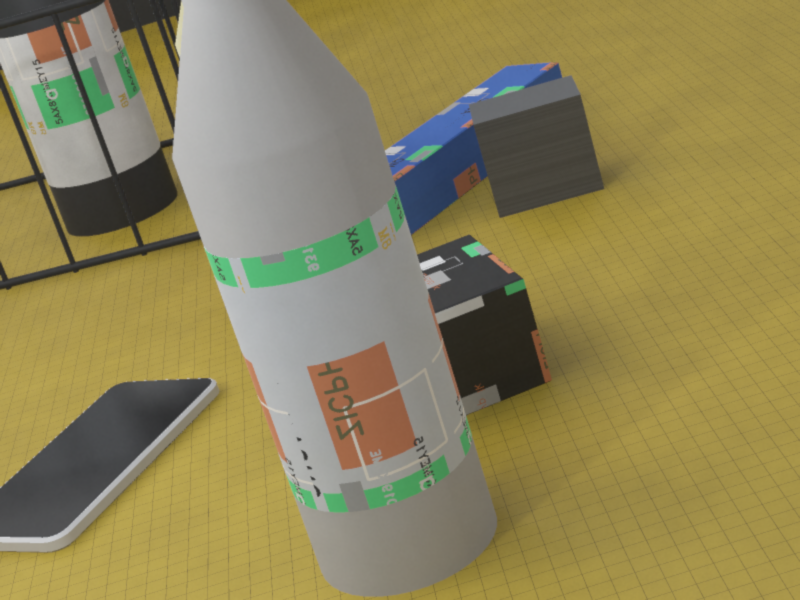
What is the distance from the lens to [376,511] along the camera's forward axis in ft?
2.016

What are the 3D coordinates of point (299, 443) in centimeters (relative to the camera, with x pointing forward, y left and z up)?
(61.2, 3.8, -5.5)

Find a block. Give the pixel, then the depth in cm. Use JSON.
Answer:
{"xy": [536, 146], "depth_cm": 95.6}

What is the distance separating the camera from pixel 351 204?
0.575 m

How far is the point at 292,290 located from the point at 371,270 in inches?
1.18

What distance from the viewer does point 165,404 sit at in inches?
33.10

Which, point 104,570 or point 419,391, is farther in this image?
point 104,570

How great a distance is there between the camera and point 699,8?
1269 mm

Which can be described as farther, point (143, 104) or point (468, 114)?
point (143, 104)

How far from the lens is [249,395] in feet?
2.760

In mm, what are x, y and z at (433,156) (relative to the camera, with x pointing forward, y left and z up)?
(1003, -21, 90)

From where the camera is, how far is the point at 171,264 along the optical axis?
1.069 m

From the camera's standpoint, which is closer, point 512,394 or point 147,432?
point 512,394

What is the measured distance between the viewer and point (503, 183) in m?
0.964

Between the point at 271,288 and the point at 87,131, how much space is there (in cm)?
60.3

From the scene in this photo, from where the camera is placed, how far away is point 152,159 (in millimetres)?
1179

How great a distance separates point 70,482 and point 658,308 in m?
0.303

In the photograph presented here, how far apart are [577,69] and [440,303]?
52.0 cm
